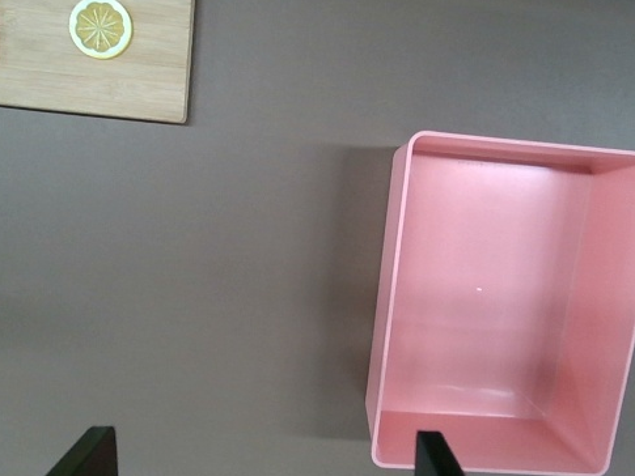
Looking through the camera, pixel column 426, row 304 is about 571 mm away.
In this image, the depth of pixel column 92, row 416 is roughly 564 mm.
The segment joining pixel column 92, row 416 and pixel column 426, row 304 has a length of 402 mm.
